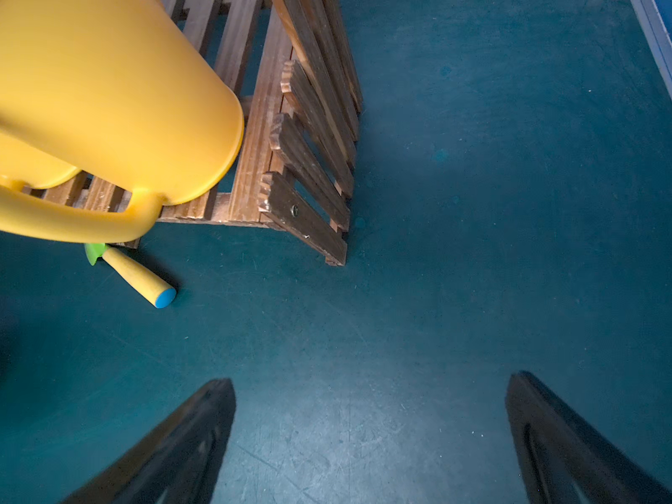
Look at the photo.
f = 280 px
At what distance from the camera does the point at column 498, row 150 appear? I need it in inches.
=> 11.8in
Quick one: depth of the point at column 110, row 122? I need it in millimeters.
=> 135mm
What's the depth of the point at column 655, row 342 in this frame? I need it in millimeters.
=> 227mm
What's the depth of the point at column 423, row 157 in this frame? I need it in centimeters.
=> 32.1cm
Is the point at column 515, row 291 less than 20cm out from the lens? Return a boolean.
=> false
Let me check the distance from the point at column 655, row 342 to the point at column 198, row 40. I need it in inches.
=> 17.9in
